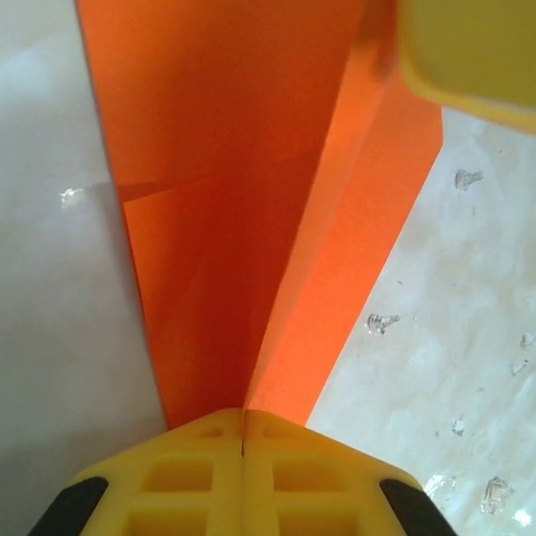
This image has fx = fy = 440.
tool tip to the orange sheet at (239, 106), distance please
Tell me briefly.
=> My estimate: 6.8 cm.
